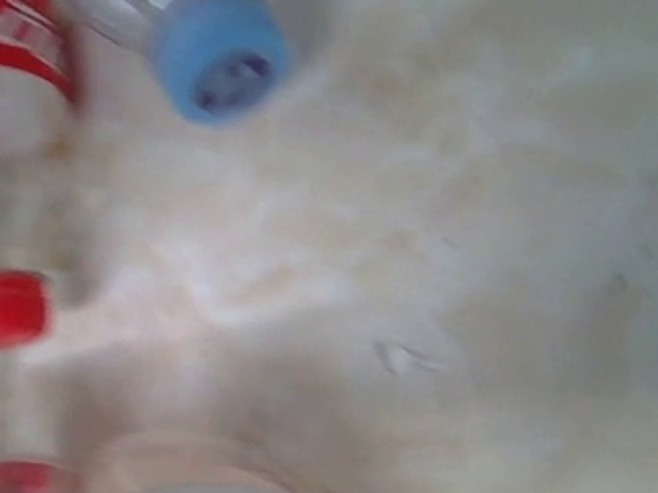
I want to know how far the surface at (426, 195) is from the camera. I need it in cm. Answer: Looks like 19.5 cm.
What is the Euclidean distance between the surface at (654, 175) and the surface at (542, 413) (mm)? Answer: Estimated: 53 mm.
